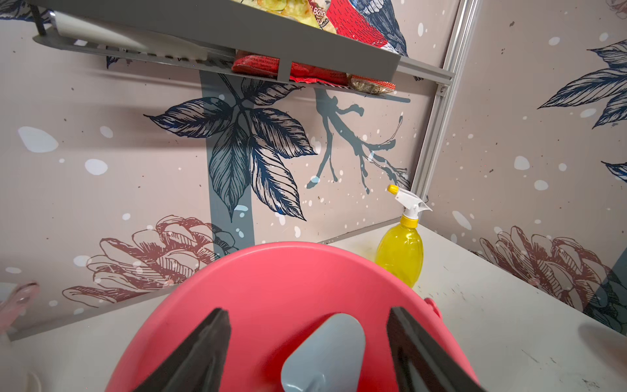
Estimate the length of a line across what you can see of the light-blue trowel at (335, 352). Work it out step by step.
True size ≈ 7.2 cm
Endpoints: (293, 352), (363, 352)
Apparent size = 363 - 293 = 70 px
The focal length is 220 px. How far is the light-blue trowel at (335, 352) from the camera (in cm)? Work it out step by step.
Depth = focal length · true size / apparent size = 220 · 7.2 / 70 = 22.6 cm
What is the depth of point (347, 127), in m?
0.569
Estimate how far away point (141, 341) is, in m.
0.132
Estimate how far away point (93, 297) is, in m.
0.364
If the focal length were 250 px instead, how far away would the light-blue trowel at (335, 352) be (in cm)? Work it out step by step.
Depth = focal length · true size / apparent size = 250 · 7.2 / 70 = 25.7 cm
